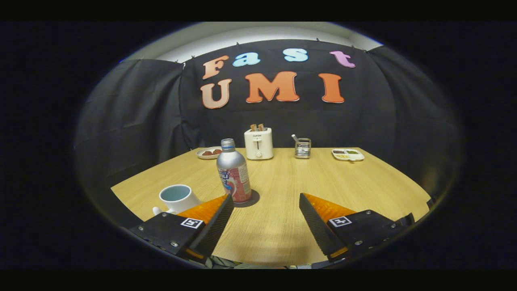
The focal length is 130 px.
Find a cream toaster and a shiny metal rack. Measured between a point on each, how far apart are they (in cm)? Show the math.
Cream toaster: at (258, 143), depth ≈ 60.8 cm
Shiny metal rack: at (302, 148), depth ≈ 63.1 cm
Gap in the image plane ≈ 22.0 cm
Depth gap = 63.1 − 60.8 = 2.3 cm
Straight-line distance = √(gap in the image plane² + depth gap²) = √(22.0² + 2.3²) = 22.1 cm
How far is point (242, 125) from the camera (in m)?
0.954
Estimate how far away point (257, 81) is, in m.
0.842
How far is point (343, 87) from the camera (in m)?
0.694
